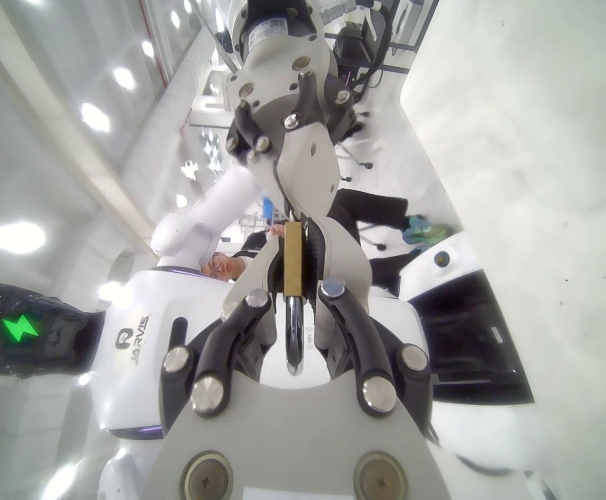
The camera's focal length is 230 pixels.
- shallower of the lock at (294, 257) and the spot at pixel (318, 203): the lock at (294, 257)
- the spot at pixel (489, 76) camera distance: 25.2 cm
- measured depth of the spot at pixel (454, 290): 64.7 cm
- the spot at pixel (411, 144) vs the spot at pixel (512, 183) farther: the spot at pixel (411, 144)
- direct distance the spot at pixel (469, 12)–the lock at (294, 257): 42.5 cm
